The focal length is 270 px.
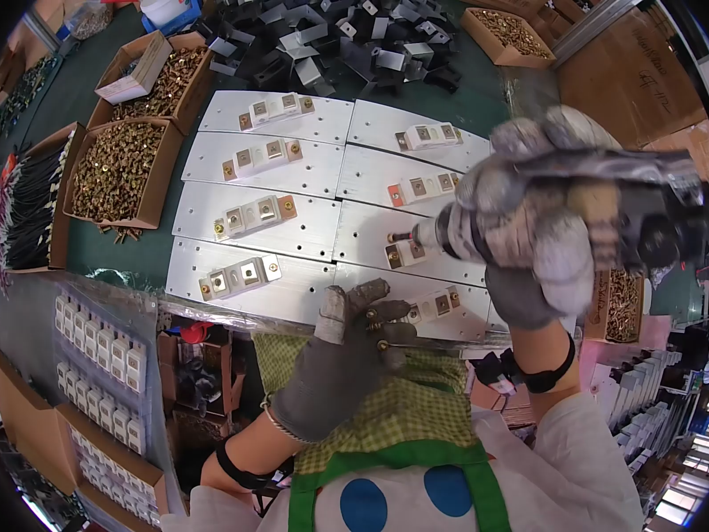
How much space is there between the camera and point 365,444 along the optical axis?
227 mm

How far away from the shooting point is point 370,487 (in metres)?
0.169

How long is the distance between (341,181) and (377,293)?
0.422ft

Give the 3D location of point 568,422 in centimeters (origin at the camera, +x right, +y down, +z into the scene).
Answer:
(21.0, 15.4, 17.1)

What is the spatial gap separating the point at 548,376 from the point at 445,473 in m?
0.143

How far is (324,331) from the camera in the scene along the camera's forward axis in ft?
0.628

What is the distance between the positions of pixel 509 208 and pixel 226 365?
0.792 metres

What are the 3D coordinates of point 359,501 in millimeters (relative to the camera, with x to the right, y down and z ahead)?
(4, 183, 153)

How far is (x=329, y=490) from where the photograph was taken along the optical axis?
6.67 inches

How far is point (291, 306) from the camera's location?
27.5 centimetres

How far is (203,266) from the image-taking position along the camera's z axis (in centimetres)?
26.5

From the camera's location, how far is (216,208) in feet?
0.894

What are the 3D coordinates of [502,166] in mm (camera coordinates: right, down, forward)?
(61, -41, 95)

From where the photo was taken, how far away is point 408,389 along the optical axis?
28.8 centimetres

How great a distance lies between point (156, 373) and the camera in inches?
11.21
